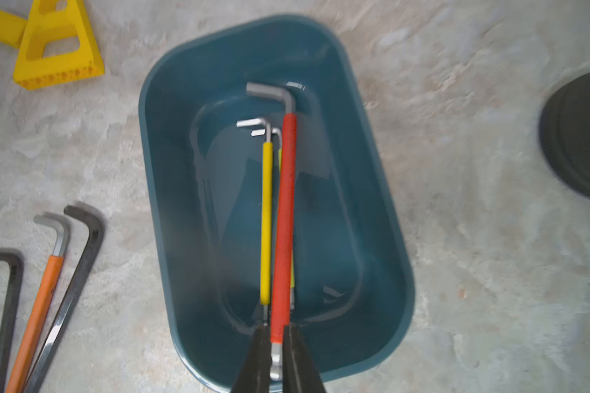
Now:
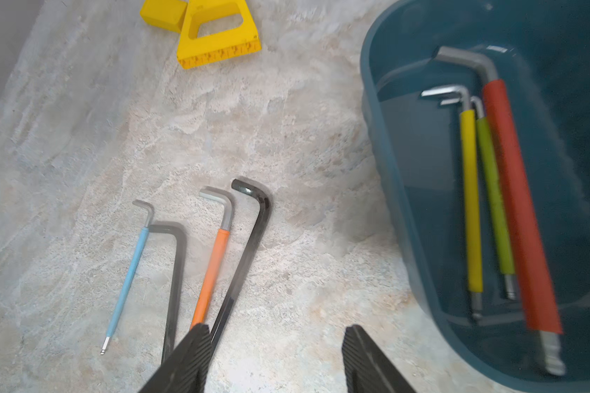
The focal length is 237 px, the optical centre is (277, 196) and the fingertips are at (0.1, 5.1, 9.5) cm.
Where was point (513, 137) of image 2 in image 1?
[290, 169]
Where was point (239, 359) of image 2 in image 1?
[68, 379]
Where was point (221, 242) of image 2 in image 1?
[51, 268]
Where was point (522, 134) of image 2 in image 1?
[313, 163]
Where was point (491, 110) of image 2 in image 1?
[282, 143]
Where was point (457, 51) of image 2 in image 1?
[261, 87]
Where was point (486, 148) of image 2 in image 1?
[279, 177]
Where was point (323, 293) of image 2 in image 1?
[146, 311]
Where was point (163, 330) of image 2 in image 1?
out of view
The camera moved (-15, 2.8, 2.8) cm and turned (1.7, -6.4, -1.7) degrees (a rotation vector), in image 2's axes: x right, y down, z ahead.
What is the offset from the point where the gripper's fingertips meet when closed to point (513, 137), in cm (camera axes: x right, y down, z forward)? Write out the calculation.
Match in image 1: (290, 169)
Lens distortion: small
Without the rotation = (290, 169) rotated by (-1.7, 6.4, 1.7) degrees = (317, 177)
Shift in x = 317 - 513 = -196 px
Pixels from centre = 317 - 277 = 40 px
Depth = (focal length * move right - pixels from centre * move ahead) / shift = (237 * (-15) - 40 * 2.8) / (-196) = (-3555 - 112) / (-196) = -3667 / (-196) = 18.7 cm
Right of the camera ~ 18.7 cm
Down from the camera ~ -4.4 cm
Offset = (right, down, depth) - fingertips = (18.7, -4.4, 18.7) - (0.1, 5.1, 9.5) = (18.6, -9.5, 9.2) cm
Would closing now pinch that exact spot? no
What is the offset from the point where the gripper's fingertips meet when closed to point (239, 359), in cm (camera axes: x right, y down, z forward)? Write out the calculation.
Match in image 1: (68, 379)
Lens distortion: small
Without the rotation = (68, 379) rotated by (-1.7, 6.4, 1.7) degrees = (102, 368)
Shift in x = 102 - 239 = -137 px
Pixels from centre = 102 - 277 = -175 px
Depth = (focal length * move right - pixels from centre * move ahead) / shift = (237 * (-15) - (-175) * 2.8) / (-137) = (-3555 - (-490)) / (-137) = -3065 / (-137) = 22.4 cm
Right of the camera ~ -3.5 cm
Down from the camera ~ 14.4 cm
Offset = (right, down, depth) - fingertips = (-3.5, 14.4, 22.4) - (0.1, 5.1, 9.5) = (-3.6, 9.3, 12.9) cm
Would closing now pinch that exact spot? no
